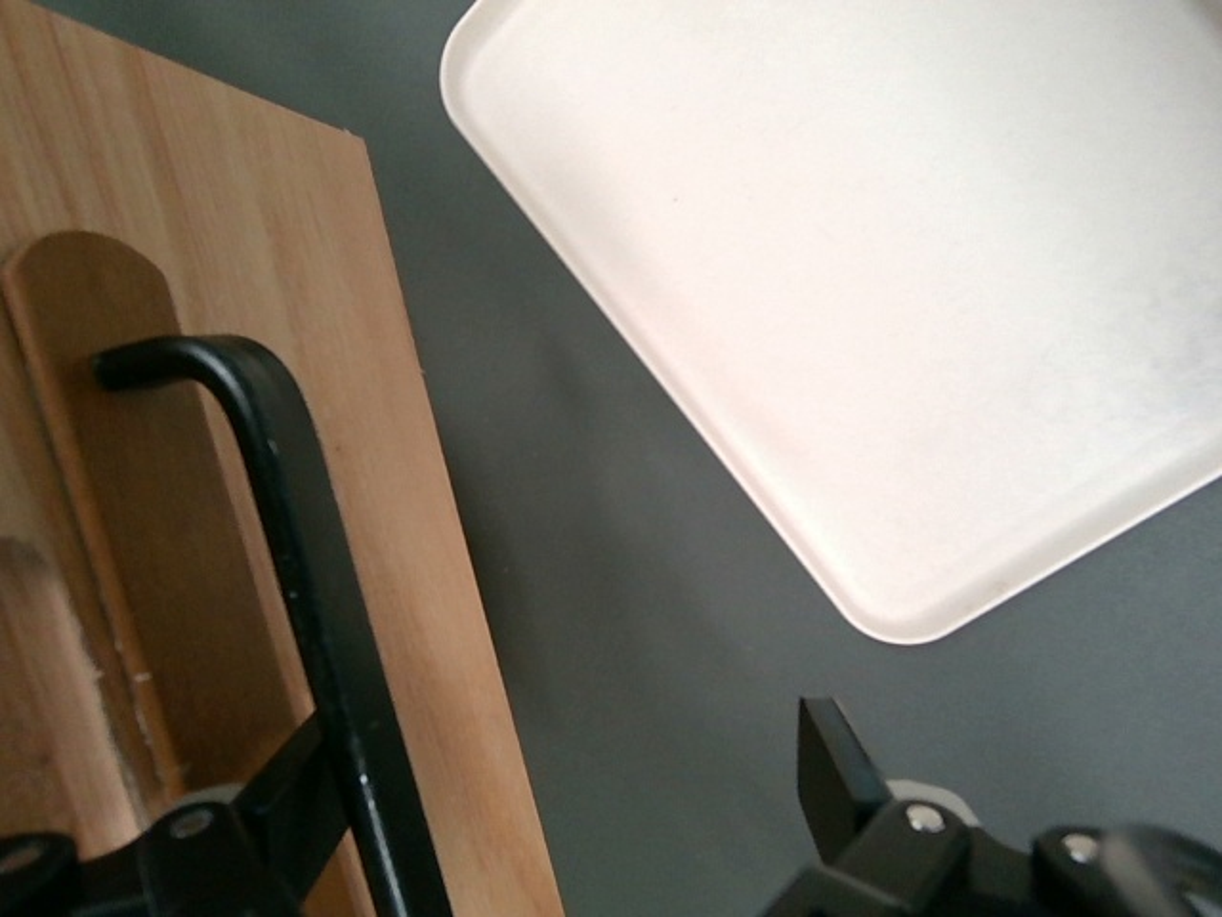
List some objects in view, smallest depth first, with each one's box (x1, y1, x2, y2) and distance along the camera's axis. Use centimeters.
1. wooden box with handle: [0, 0, 561, 917]; 13.1 cm
2. white plastic tray: [443, 0, 1222, 642]; 33.3 cm

